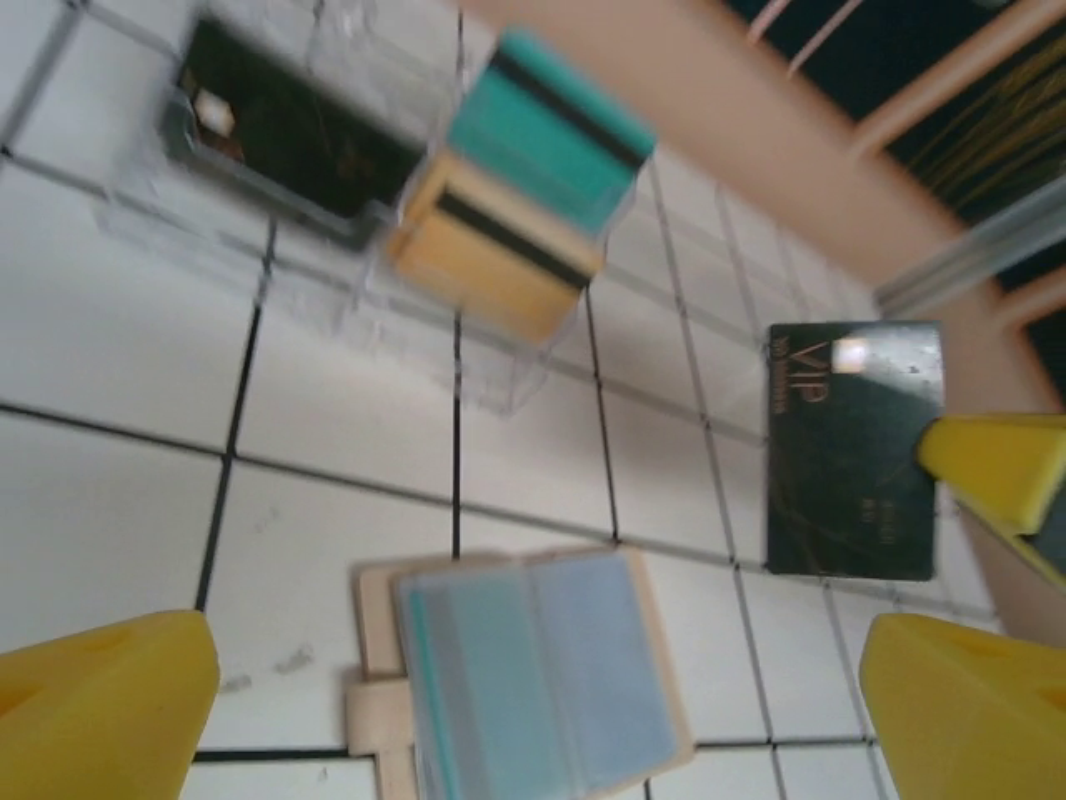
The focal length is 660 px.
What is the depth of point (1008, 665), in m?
0.074
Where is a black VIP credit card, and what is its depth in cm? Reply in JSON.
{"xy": [856, 387], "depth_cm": 21.1}
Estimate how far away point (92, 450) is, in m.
0.218
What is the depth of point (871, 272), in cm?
80.9
